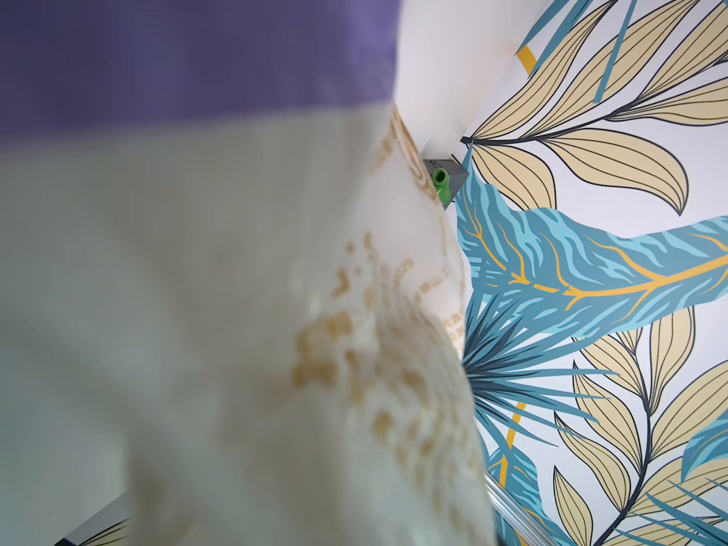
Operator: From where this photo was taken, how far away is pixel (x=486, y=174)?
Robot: 0.58 metres
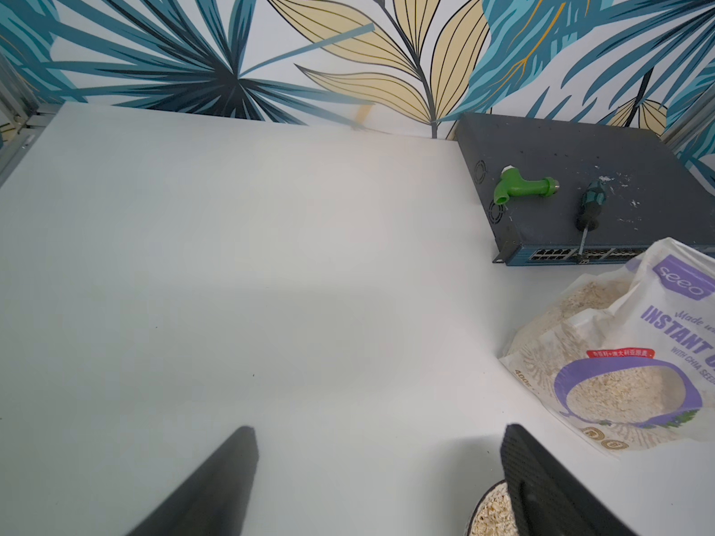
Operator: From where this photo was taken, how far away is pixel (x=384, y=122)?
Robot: 0.56 metres
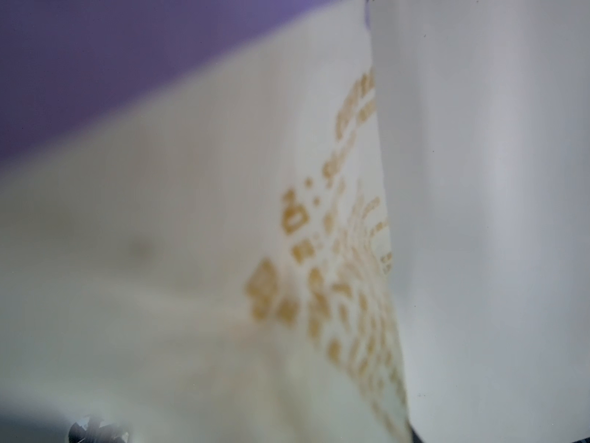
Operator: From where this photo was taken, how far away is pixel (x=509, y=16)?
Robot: 0.17 metres
